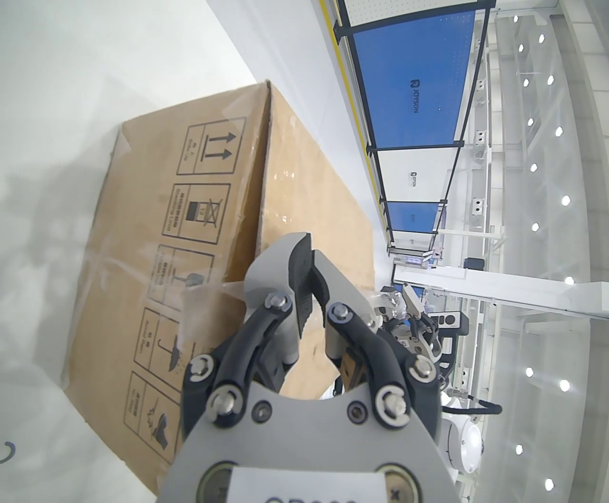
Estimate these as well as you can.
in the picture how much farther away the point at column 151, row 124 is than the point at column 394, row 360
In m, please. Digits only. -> 0.096
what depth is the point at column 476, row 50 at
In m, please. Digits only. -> 1.683
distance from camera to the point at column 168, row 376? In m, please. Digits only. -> 0.116
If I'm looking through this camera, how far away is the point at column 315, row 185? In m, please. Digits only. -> 0.172
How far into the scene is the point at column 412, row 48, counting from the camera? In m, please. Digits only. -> 1.798
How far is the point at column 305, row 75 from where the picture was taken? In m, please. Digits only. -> 1.539
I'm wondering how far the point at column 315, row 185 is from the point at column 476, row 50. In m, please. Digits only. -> 2.572
